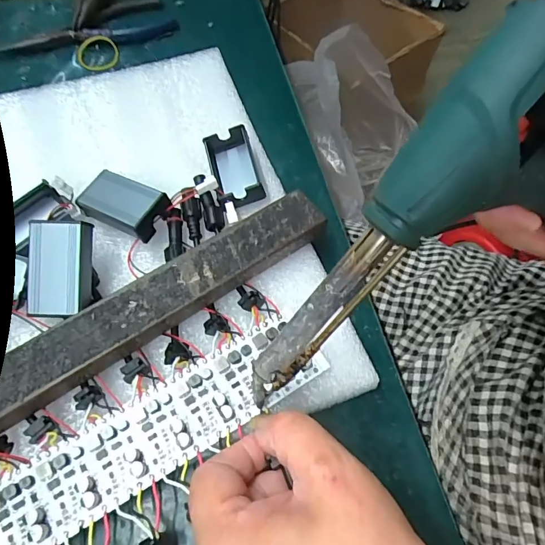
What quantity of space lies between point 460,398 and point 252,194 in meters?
0.190

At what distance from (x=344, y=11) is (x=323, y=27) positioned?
2.42 inches

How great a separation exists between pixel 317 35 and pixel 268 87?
0.811m

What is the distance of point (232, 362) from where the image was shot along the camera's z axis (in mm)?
225

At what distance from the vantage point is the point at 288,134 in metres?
0.327

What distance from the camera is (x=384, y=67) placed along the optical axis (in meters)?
0.704

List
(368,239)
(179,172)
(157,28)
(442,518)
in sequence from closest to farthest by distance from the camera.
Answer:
(368,239)
(442,518)
(179,172)
(157,28)

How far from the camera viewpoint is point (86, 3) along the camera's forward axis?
0.362 meters

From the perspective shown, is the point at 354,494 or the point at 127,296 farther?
the point at 127,296

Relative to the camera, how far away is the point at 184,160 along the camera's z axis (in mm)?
310

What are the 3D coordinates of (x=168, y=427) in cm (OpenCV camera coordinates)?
(-5.1, 7.7, 21.2)

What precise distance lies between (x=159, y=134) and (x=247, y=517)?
0.254 metres

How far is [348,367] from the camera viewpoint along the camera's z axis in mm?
229

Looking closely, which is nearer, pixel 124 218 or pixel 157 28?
pixel 124 218

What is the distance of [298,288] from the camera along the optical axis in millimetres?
250

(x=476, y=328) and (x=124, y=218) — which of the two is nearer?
(x=124, y=218)

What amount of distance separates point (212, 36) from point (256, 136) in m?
0.131

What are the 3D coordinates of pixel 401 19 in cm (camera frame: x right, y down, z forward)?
(28.7, -56.5, 95.9)

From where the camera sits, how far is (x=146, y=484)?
20.0 cm

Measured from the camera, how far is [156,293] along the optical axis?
225mm

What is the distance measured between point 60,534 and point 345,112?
2.902 feet

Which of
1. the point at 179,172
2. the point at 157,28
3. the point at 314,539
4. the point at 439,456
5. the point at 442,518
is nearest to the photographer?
the point at 314,539

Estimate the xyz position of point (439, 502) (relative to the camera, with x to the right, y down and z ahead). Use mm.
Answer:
(84, 116, 216)
